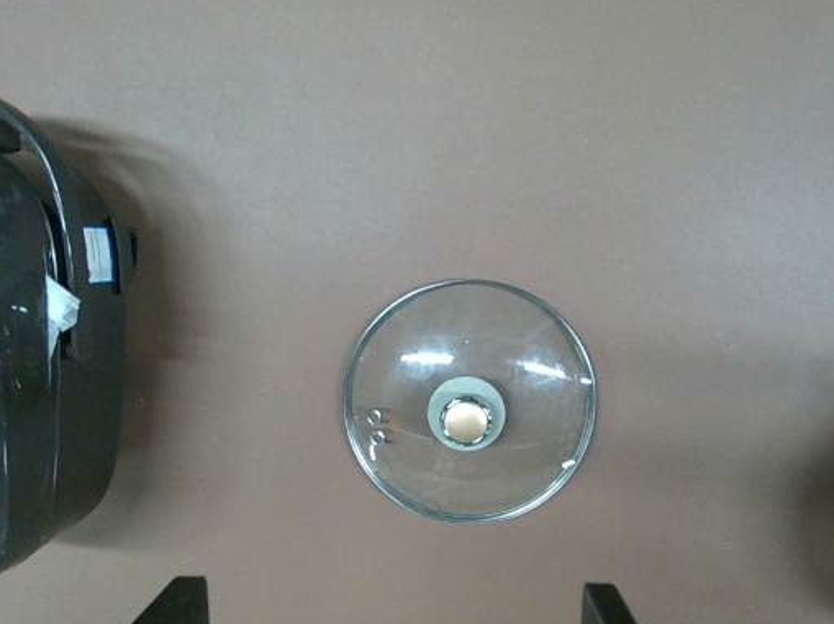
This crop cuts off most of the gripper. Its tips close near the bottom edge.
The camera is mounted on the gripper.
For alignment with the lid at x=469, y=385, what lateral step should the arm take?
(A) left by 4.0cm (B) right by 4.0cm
(B)
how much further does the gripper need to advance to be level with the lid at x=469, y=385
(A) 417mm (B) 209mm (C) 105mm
(A)
